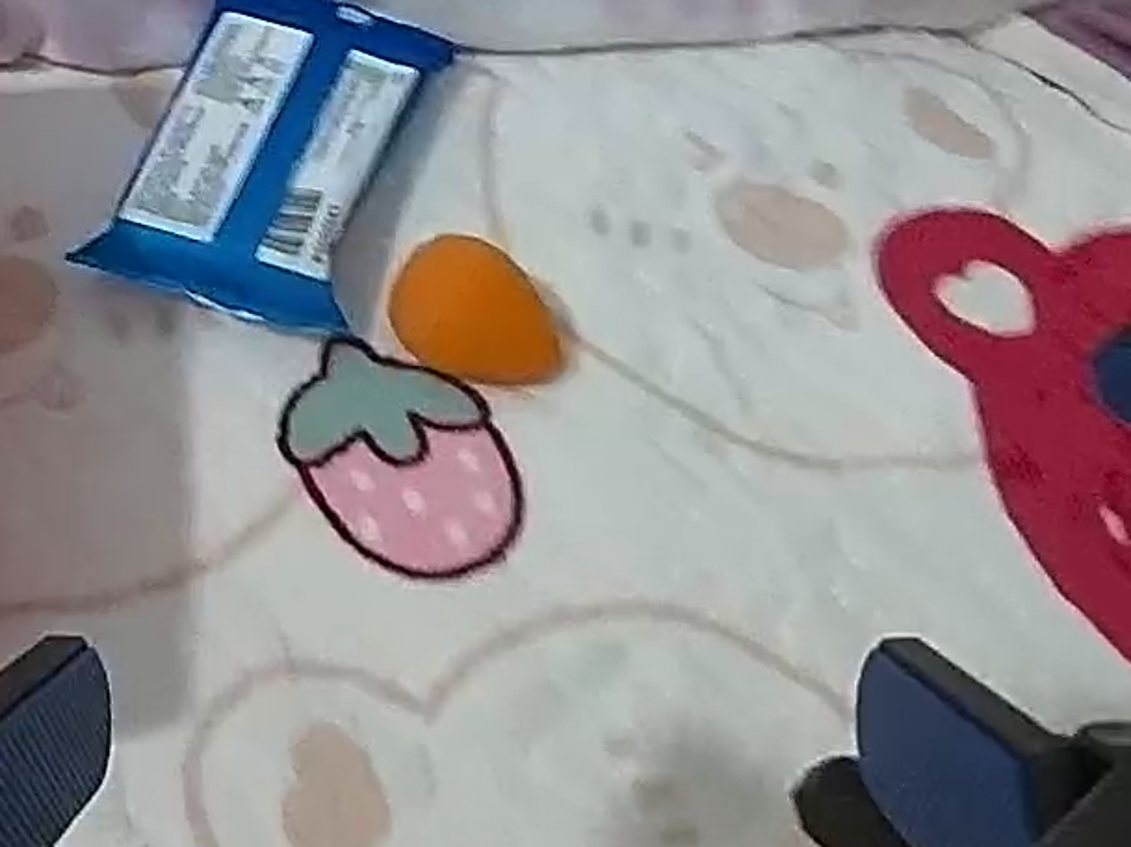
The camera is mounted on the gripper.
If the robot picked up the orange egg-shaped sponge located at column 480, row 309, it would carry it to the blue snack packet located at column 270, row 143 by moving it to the left in the frame.
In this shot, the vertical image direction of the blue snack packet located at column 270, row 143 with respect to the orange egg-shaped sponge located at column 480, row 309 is up.
